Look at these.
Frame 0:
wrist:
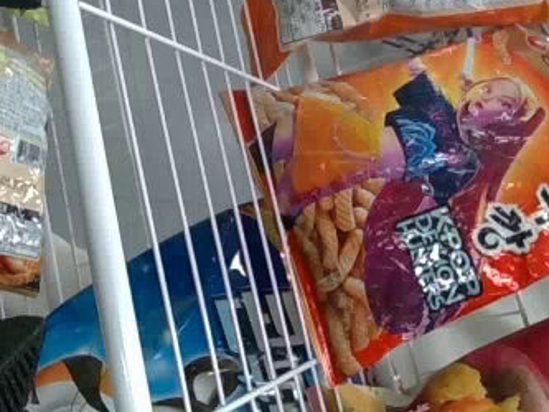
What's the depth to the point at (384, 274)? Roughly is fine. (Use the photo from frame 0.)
347 mm.
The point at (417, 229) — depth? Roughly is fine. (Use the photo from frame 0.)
349 mm.
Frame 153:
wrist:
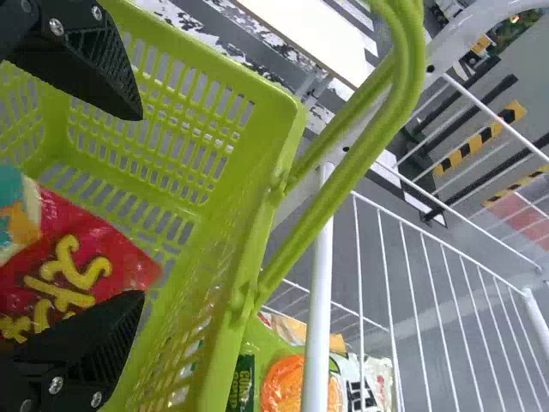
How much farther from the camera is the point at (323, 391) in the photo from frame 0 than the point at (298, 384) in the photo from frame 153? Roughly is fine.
51 mm.
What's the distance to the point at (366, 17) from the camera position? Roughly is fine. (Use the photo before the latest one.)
364 mm.
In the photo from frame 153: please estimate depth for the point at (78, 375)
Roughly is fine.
104 mm.
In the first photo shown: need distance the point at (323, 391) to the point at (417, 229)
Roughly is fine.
103 mm.
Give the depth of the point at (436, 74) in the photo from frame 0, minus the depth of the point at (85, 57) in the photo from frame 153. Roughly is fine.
255 mm.
